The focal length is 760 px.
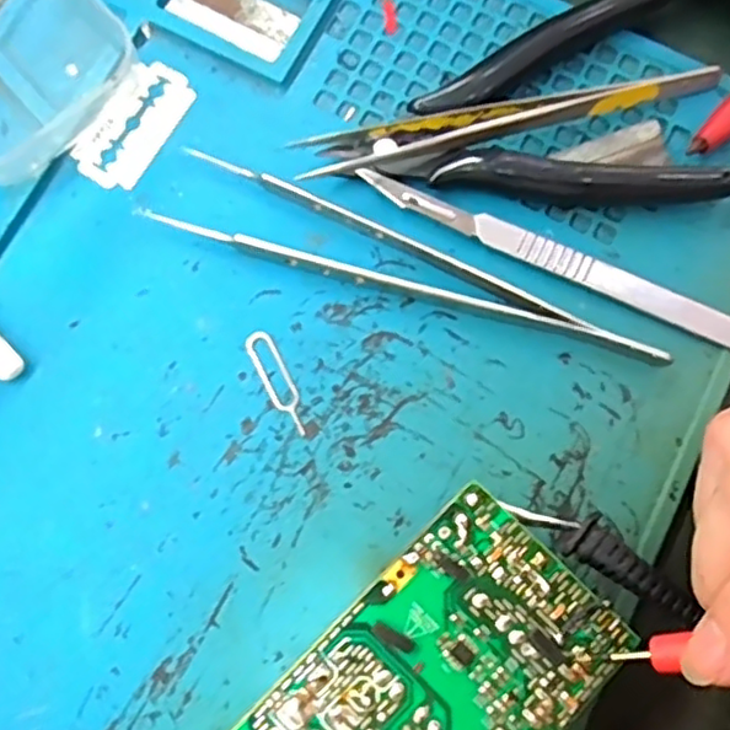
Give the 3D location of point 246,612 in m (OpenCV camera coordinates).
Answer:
(-0.032, 0.068, 0.205)

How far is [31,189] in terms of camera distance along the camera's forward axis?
0.751 feet

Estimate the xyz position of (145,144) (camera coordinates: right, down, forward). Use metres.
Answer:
(-0.067, -0.067, 0.237)

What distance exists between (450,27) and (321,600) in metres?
0.182

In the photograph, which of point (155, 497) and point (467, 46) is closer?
point (155, 497)

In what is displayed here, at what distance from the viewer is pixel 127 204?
0.233 metres

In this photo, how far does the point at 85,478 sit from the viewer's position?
0.215 m

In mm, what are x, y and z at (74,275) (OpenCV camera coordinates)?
(-85, -26, 228)

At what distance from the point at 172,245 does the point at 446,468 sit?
0.344ft

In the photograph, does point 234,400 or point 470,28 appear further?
point 470,28

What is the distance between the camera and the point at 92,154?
0.236 meters

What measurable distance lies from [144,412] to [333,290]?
0.065 metres

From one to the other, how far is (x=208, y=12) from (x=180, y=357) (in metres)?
0.112

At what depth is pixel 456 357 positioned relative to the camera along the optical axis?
0.723ft

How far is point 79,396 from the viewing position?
0.219m

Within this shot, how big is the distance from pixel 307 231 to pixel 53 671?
0.141 metres

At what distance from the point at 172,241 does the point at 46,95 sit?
2.34 inches

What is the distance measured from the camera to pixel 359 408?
21.7 centimetres

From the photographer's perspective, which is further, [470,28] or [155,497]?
[470,28]

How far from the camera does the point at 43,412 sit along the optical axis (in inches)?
8.60

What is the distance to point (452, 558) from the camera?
0.184 m
